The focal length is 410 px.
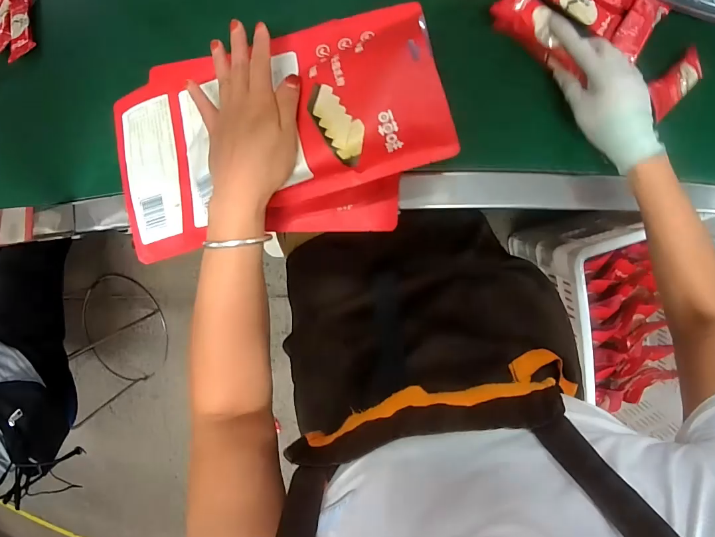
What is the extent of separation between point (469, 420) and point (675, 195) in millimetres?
285

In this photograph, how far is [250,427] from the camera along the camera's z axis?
0.324m

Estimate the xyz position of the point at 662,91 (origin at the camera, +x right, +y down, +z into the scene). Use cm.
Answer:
(36.0, -21.1, 34.9)

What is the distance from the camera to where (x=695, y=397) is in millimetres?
247

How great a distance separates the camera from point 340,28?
1.196ft

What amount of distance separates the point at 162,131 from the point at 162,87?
0.180 ft

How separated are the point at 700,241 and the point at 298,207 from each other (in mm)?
410

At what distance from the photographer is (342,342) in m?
0.493

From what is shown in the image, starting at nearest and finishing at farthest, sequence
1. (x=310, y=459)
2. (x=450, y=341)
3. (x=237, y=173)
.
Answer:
1. (x=310, y=459)
2. (x=237, y=173)
3. (x=450, y=341)

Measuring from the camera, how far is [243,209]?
1.083 feet

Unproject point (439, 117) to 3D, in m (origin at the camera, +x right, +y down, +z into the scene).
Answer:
(0.069, -0.129, 0.327)

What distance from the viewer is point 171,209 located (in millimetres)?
414

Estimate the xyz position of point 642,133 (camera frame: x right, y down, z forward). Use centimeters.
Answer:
(26.8, -12.8, 30.2)

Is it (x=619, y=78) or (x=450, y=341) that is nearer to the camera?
(x=619, y=78)

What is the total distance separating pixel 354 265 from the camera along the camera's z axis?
1.702 feet

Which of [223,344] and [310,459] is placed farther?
[223,344]

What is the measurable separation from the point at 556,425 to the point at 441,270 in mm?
289

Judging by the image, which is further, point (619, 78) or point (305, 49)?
point (305, 49)

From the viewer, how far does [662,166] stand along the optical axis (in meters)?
0.301

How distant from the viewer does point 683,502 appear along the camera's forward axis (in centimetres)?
14.2

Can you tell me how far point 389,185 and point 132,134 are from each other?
1.005ft

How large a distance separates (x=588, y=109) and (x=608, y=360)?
0.807 m

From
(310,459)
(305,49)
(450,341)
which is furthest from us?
(450,341)
